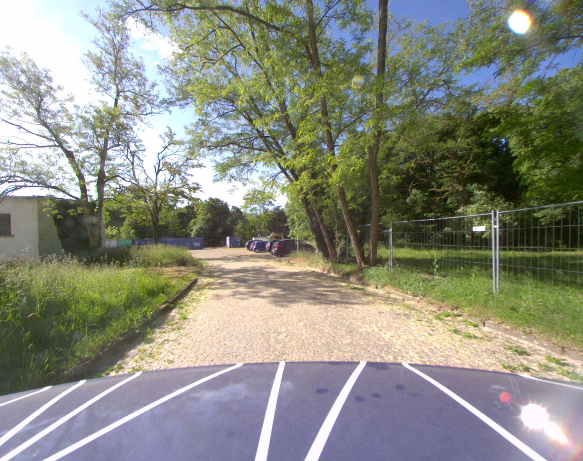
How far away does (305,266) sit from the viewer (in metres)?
14.4

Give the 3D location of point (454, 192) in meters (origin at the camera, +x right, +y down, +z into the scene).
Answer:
(16.23, -3.70, 24.73)

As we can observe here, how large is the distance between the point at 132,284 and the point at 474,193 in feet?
107

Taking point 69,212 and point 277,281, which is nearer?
point 277,281

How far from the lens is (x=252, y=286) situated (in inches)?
352

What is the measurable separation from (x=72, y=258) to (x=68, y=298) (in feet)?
61.5

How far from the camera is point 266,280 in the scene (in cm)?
998

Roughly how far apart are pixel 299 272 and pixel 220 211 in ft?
189

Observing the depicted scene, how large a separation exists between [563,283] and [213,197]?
2603 inches

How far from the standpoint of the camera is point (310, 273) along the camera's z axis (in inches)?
454

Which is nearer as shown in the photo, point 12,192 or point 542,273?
point 542,273

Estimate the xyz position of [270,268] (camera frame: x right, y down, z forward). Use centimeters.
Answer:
(-128, 231, 1431)

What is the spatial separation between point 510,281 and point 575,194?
3.27 meters

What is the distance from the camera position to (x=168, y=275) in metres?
11.3

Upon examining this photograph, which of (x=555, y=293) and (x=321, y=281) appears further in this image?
(x=321, y=281)

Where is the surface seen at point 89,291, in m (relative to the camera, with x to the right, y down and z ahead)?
(-4.38, 1.32, 4.94)

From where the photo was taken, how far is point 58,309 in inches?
154

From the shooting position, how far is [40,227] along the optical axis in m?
14.6

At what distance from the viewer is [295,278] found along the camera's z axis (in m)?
10.5

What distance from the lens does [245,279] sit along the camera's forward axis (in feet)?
34.3

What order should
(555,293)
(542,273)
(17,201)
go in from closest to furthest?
(555,293) < (542,273) < (17,201)

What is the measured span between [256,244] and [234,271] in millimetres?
17010

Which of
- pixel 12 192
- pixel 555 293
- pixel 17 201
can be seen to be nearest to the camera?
pixel 555 293
